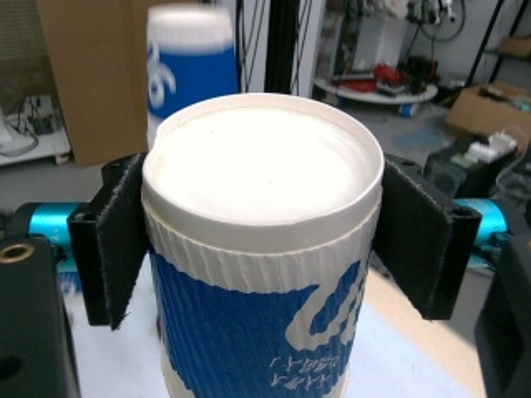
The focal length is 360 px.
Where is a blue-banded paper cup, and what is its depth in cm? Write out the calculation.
Pixel: (264, 163)
Endpoints: (151, 246), (370, 246)
Size in pixels = 370 - 151 = 219 px
Real size ≈ 5.5 cm
Depth = focal length × real size / size in pixels = 360 × 5.5 / 219 = 9.0 cm
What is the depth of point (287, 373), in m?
0.091
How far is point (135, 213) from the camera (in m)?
0.094
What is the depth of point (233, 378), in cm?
9.3
